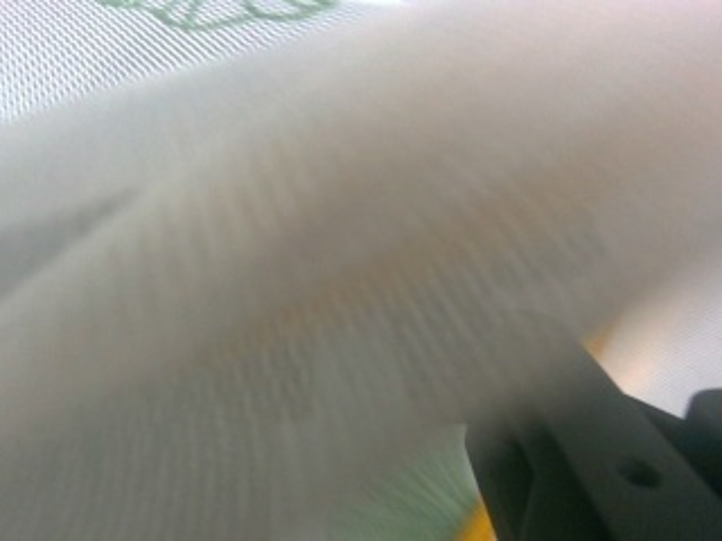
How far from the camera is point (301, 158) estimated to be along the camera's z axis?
15.0 centimetres

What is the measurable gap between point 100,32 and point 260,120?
0.221 feet

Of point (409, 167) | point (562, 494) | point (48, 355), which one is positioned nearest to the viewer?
point (562, 494)

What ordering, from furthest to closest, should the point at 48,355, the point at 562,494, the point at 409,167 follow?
1. the point at 409,167
2. the point at 48,355
3. the point at 562,494

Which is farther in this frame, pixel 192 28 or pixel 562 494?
pixel 192 28

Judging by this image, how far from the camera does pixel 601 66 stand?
17.9 centimetres

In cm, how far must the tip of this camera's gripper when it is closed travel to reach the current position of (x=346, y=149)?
6.0

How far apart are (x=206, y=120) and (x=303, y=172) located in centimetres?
4.2

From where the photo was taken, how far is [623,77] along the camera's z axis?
178 mm

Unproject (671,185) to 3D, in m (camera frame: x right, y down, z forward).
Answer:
(0.096, -0.026, 0.161)

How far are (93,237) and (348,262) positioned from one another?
0.232 feet

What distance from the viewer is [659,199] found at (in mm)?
157

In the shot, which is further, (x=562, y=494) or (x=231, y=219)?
(x=231, y=219)

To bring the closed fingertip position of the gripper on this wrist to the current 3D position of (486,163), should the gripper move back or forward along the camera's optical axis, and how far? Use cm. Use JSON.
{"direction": "forward", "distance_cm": 3.9}

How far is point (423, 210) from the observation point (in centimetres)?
13.6

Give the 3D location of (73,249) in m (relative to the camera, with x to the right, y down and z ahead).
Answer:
(-0.078, -0.006, 0.125)

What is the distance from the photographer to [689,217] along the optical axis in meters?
0.16

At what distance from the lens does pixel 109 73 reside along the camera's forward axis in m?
0.16

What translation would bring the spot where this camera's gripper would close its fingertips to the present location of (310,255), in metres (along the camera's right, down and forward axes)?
(-0.013, -0.010, 0.012)

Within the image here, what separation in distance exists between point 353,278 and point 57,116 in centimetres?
11.8

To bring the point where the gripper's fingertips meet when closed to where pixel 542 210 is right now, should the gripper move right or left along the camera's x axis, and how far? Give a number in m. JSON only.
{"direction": "right", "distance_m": 0.051}

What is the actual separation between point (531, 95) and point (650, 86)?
0.143 ft

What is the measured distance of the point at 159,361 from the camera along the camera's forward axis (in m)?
0.11

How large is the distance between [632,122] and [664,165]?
0.060ft

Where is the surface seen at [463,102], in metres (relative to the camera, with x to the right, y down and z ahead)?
(0.034, -0.057, 0.168)

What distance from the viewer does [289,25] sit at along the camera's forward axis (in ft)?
0.56

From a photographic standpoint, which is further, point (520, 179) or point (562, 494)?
point (520, 179)
